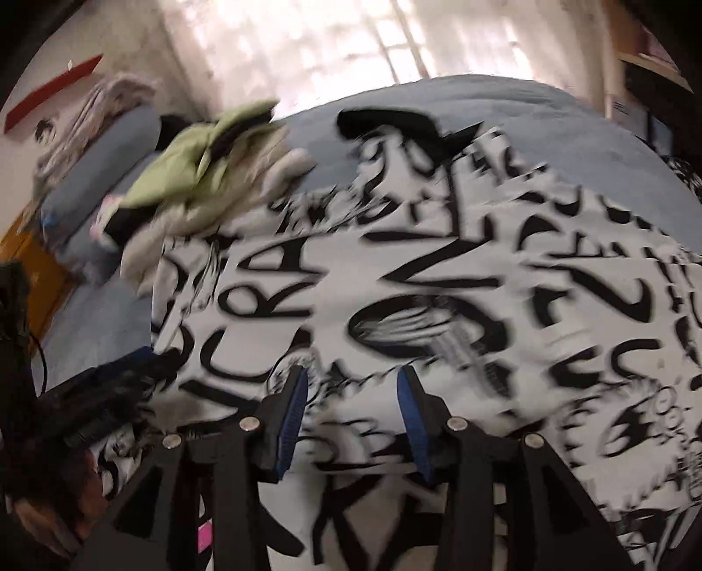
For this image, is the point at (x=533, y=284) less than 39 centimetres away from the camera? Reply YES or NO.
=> YES
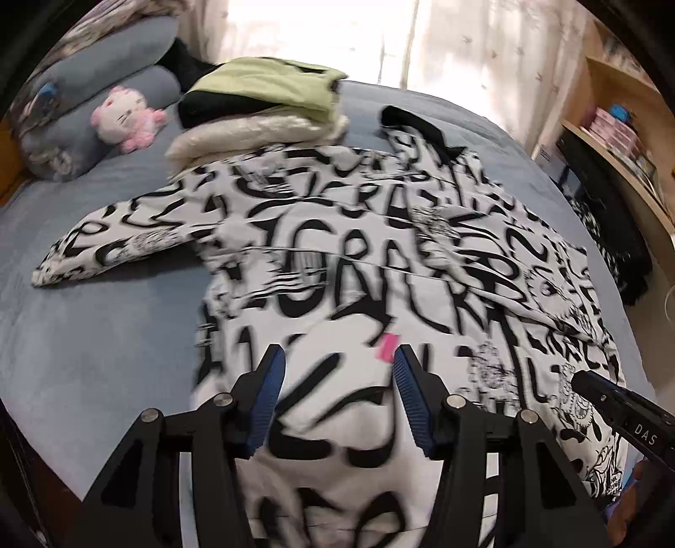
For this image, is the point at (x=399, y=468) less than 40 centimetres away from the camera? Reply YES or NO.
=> YES
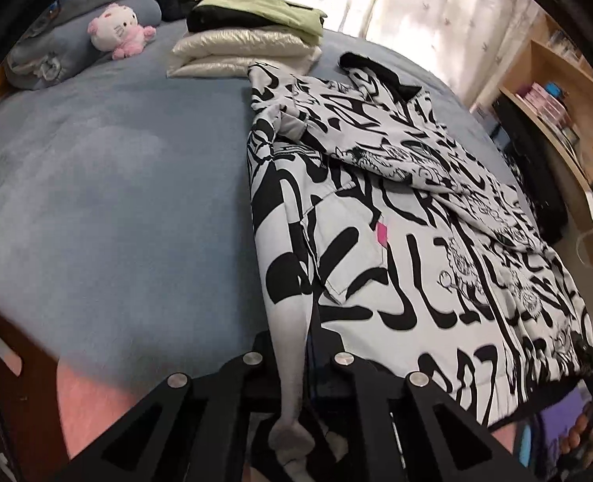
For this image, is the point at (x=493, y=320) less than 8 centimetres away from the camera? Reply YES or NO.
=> NO
